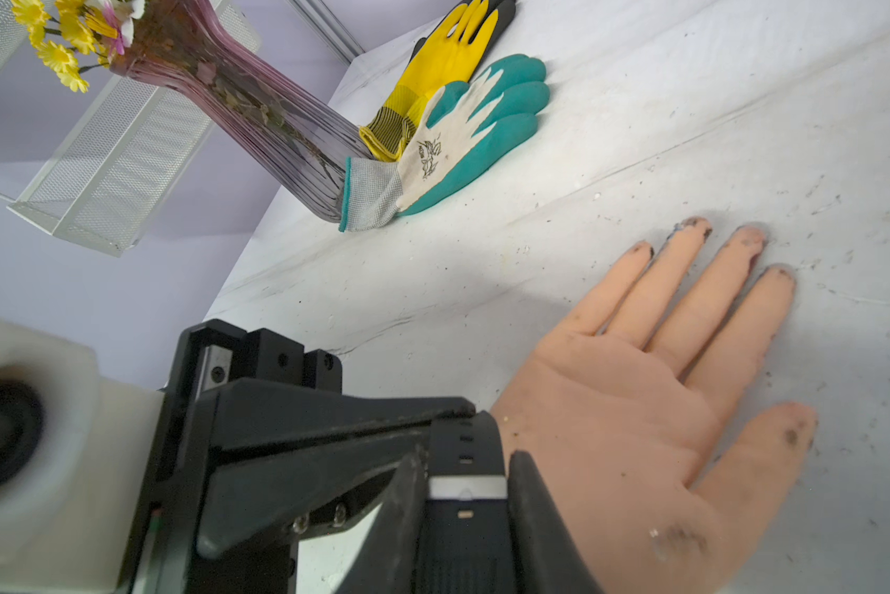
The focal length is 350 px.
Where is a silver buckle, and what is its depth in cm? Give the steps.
Location: (467, 488)
Edge pixels: (428, 488), (506, 487)
Span in pixels = √((506 − 428)² + (488 − 487)²) = 78 px
True span ≈ 1.8 cm
Depth = focal length × true span / span in pixels = 350 × 1.8 / 78 = 8.1 cm
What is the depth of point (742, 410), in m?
0.142
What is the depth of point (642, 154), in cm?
21.7
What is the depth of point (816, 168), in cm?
16.1
